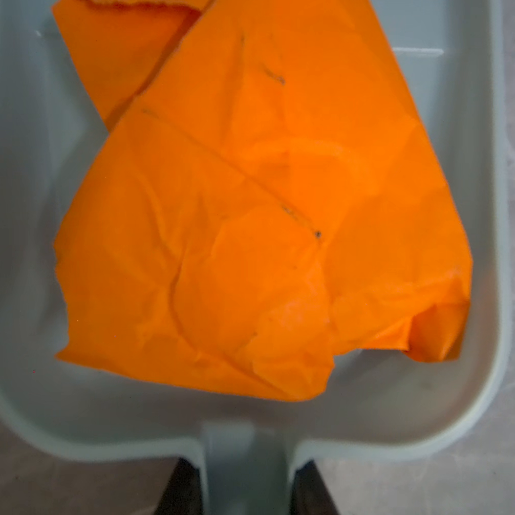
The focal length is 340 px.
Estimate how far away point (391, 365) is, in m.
0.095
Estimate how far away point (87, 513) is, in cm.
9.9
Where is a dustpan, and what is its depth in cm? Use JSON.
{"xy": [450, 66], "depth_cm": 9.8}
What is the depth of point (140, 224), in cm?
7.0
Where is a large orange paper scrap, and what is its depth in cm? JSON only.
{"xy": [262, 245], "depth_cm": 6.9}
